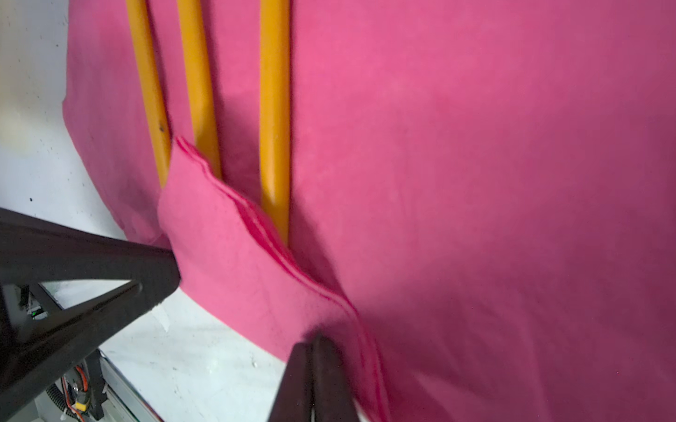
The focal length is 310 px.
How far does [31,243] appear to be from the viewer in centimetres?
9.9

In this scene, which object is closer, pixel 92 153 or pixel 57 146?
pixel 92 153

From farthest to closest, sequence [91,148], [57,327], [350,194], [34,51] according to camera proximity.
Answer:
[34,51], [91,148], [57,327], [350,194]

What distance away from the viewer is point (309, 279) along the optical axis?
0.089 metres

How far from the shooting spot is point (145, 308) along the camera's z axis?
127 millimetres

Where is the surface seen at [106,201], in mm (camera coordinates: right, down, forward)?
(-122, -5, 156)

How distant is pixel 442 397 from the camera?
0.080m

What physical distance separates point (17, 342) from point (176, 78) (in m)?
0.112

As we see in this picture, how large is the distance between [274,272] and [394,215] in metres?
0.040

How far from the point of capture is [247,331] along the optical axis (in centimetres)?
11.4

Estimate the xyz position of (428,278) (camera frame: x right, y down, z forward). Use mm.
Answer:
(20, 14, 74)

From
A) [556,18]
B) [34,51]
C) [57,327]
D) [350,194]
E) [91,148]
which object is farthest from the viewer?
[34,51]

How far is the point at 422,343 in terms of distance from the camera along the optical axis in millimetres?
79

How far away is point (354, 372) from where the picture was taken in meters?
0.089

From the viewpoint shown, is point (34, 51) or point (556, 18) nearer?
point (556, 18)

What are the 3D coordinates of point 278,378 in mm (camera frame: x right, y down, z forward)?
(-23, 57, 122)

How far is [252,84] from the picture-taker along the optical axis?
0.082 metres

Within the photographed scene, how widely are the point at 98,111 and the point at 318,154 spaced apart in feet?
0.400

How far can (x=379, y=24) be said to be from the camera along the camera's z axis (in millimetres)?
61

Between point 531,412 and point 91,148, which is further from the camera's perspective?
point 91,148

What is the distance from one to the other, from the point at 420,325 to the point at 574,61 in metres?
0.057

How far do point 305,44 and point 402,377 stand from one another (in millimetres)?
80

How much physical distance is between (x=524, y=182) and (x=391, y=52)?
3.3 centimetres
